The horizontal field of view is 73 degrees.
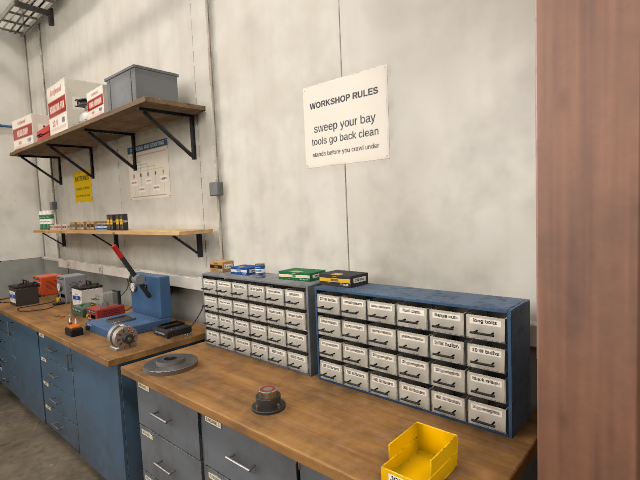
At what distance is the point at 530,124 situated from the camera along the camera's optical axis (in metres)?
1.508

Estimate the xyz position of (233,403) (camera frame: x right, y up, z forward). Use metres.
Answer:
(-0.339, -0.641, 1.707)

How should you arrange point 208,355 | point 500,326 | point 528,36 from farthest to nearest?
1. point 208,355
2. point 528,36
3. point 500,326

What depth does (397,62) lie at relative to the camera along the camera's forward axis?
182.9 centimetres

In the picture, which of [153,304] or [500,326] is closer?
[500,326]

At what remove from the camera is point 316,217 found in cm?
220.8

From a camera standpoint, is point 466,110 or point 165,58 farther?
point 165,58

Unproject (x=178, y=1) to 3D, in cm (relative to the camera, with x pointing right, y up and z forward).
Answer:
(-92.8, 156.3, 285.5)

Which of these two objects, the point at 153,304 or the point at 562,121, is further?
the point at 153,304

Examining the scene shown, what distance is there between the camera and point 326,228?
85.42 inches

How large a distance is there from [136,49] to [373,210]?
2450 millimetres

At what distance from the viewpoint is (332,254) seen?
7.080 feet

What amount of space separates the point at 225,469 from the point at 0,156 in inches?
185.45

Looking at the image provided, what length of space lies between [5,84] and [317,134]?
4.489 metres

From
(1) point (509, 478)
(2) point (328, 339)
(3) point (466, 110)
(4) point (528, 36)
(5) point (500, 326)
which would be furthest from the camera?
(2) point (328, 339)

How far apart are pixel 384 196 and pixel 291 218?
23.55 inches

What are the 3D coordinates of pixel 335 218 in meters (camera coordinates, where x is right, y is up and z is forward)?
(0.076, 0.105, 2.126)

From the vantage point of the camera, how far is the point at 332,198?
212.7cm

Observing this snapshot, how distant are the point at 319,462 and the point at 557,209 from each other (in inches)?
37.71

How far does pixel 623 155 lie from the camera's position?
0.850 m

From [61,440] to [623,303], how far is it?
3740 millimetres

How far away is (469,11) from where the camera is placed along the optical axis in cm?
161.4

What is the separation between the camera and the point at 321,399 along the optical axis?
170.9cm
